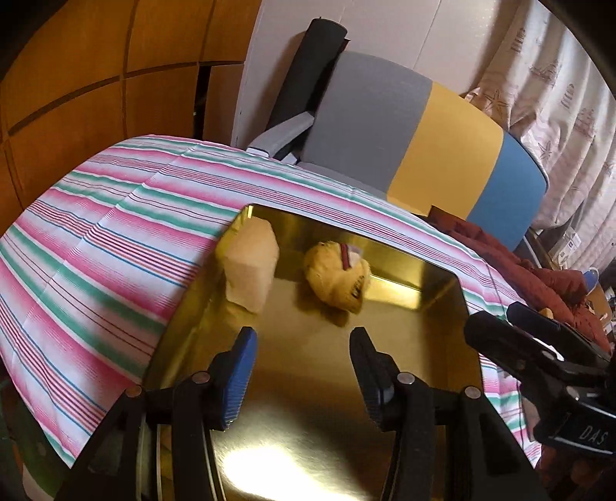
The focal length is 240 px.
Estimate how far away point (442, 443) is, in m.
0.16
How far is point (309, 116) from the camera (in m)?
0.78
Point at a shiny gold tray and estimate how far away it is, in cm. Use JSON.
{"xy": [302, 439], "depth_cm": 15.8}
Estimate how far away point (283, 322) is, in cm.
22.2
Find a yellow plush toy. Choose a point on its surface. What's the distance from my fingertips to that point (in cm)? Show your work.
Where the fingertips would meet: at (302, 330), depth ≈ 13.1 cm
Yellow plush toy: at (337, 272), depth ≈ 22.2 cm
Forward = object depth - fingertip depth = 22.2 - 13.1 = 9.1 cm
Right of the fingertips ≈ 3.2 cm
Down from the fingertips ≈ -3.2 cm
Total distance = sqrt(forward^2 + right^2 + down^2) = sqrt(9.1^2 + 3.2^2 + (-3.2)^2) = 10.2 cm
